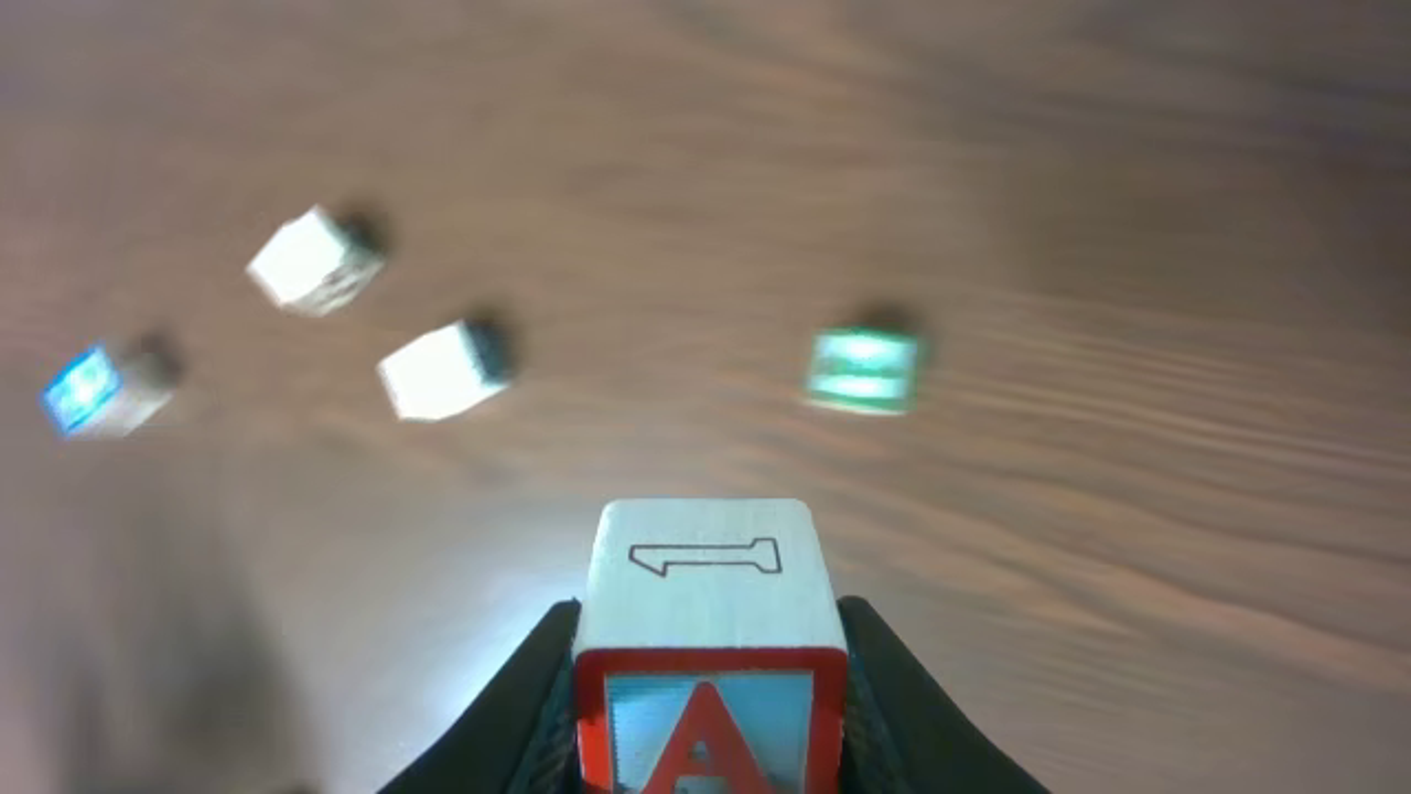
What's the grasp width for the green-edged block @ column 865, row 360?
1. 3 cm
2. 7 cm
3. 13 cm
1. 3 cm

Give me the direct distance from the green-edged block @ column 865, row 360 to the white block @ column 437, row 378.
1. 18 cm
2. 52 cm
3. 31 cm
1. 18 cm

